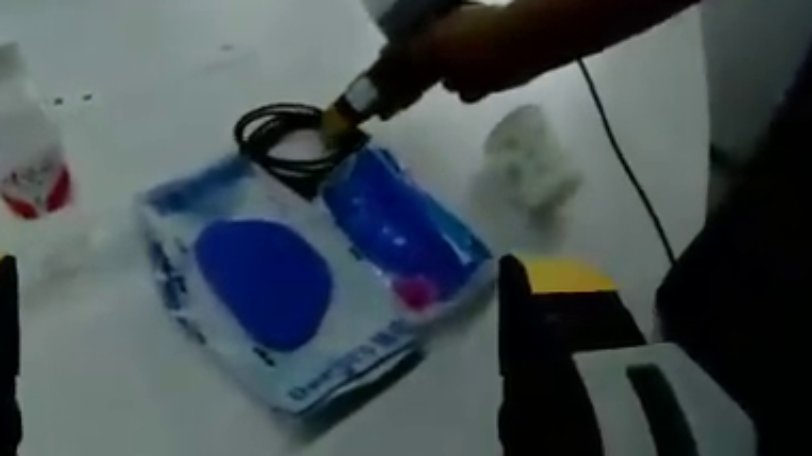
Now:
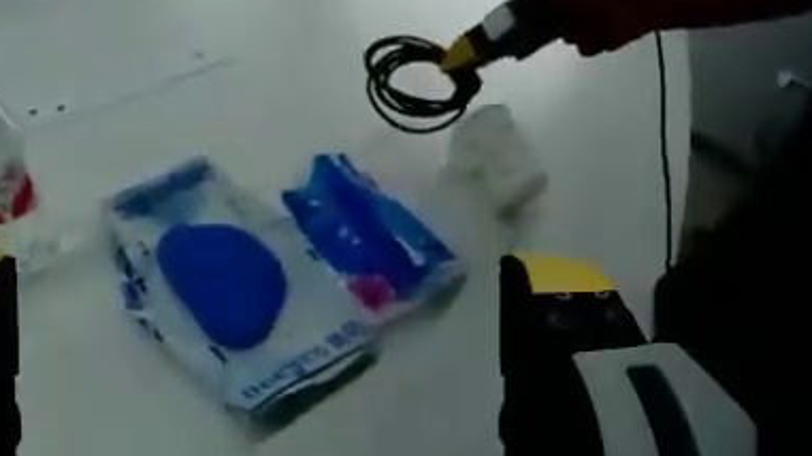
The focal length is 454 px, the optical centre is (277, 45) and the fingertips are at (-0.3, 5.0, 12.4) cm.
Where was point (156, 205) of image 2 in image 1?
[193, 200]
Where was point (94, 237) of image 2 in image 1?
[130, 233]
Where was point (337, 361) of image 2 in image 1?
[385, 360]
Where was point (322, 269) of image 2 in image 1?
[366, 268]
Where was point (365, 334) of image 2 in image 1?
[412, 333]
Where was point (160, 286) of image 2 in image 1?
[200, 285]
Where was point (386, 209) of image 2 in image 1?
[431, 208]
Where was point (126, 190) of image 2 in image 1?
[163, 184]
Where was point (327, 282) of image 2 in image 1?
[371, 281]
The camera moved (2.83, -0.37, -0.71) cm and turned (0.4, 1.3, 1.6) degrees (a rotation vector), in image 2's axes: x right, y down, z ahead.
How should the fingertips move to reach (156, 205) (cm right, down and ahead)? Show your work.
Same point in image 1: (193, 200)
Lens distortion: too large to triangulate
Depth by eye ≈ 33.7 cm
Right of the camera ≈ -9.6 cm
Down from the camera ≈ 12.7 cm
From the fingertips = (right, down, depth) − fingertips = (-9.6, 12.7, 33.7) − (-0.3, 5.0, 12.4) = (-9.3, 7.7, 21.3) cm
Between the fingers? no
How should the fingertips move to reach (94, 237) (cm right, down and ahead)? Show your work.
Same point in image 1: (130, 233)
Lens distortion: too large to triangulate
Depth by eye ≈ 32.2 cm
Right of the camera ≈ -14.7 cm
Down from the camera ≈ 15.5 cm
From the fingertips = (right, down, depth) − fingertips = (-14.7, 15.5, 32.2) − (-0.3, 5.0, 12.4) = (-14.4, 10.5, 19.8) cm
Between the fingers? no
